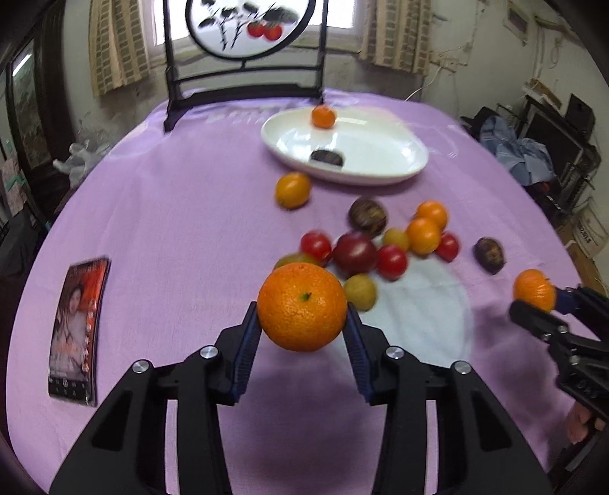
Between the smaller yellow fruit @ (360, 289) and the white plate, the one closer to the camera is the smaller yellow fruit.
To fit around the orange @ (301, 298), the fingers should spread 4.1 cm.
